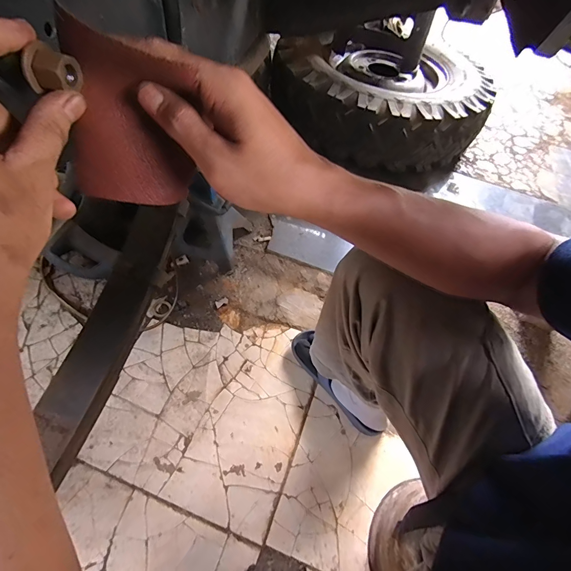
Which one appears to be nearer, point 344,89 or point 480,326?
point 480,326

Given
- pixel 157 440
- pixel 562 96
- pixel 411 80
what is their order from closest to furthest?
pixel 157 440 < pixel 411 80 < pixel 562 96

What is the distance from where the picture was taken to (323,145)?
1.086 metres

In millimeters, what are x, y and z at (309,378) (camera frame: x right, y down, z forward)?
(53, 203, 725)

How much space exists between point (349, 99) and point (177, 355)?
2.811 feet

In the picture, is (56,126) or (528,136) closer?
(56,126)

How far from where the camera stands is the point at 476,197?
111.9 centimetres

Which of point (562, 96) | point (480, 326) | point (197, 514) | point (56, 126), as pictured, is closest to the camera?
point (56, 126)

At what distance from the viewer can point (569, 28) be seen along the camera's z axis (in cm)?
32.7

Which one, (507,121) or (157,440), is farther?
(507,121)

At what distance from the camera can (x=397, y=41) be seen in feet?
3.794

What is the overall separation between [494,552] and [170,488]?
1.708 ft

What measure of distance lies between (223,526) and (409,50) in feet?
4.836

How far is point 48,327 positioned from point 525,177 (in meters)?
1.552

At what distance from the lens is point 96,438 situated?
0.634 m

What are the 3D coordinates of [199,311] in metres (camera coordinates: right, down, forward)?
(-0.208, 0.062, 0.805)

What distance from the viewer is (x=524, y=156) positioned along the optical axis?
1.286m

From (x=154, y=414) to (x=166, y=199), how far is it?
0.572m

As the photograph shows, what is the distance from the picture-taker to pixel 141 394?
682 millimetres

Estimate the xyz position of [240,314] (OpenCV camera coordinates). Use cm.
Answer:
(-10.9, 7.0, 81.3)

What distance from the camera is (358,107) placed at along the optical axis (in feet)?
3.197

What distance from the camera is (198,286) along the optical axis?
2.770 feet

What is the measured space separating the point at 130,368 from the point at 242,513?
360mm
